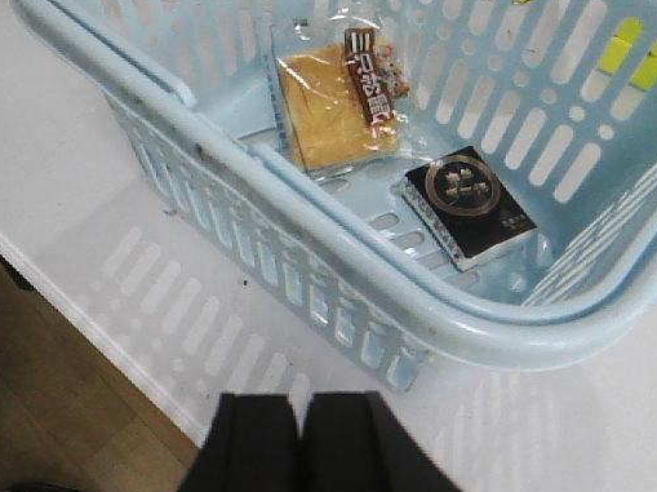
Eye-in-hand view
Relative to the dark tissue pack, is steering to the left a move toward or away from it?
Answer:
away from
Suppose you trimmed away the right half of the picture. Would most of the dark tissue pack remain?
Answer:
no
